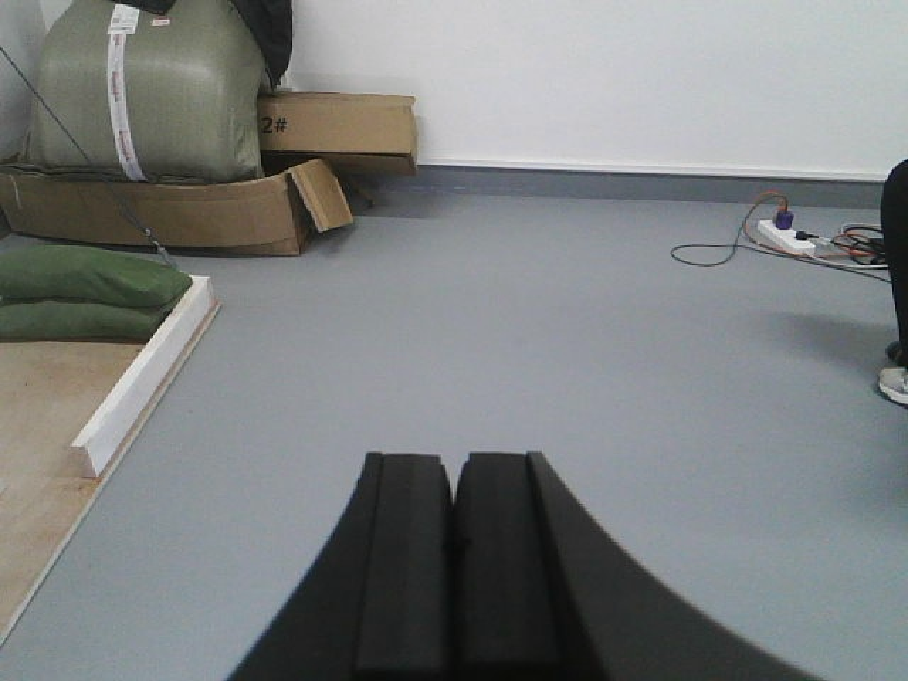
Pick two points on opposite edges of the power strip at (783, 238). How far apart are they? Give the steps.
Actual size ≈ 19.2 cm
Endpoints: (758, 228), (815, 251)
Size in pixels = sqrt((815 - 758)^2 + (251 - 228)^2) = 61 px
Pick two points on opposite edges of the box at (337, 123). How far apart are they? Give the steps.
Actual size ≈ 24.9 cm
Endpoints: (336, 169), (338, 94)
Size in pixels = sqrt((338 - 336)^2 + (169 - 94)^2) = 75 px
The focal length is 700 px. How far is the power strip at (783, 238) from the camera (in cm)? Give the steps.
Distance from the camera = focal length * actual size / size in pixels = 700 * 19.2 / 61 = 220.3 cm
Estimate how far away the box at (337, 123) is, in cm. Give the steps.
Distance from the camera = focal length * actual size / size in pixels = 700 * 24.9 / 75 = 232.4 cm
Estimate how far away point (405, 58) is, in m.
2.388
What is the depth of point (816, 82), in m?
2.325
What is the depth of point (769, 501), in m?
1.335
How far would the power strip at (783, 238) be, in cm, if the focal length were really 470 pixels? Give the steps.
Distance from the camera = focal length * actual size / size in pixels = 470 * 19.2 / 61 = 147.9 cm
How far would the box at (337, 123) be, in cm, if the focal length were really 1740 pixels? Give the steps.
Distance from the camera = focal length * actual size / size in pixels = 1740 * 24.9 / 75 = 577.7 cm
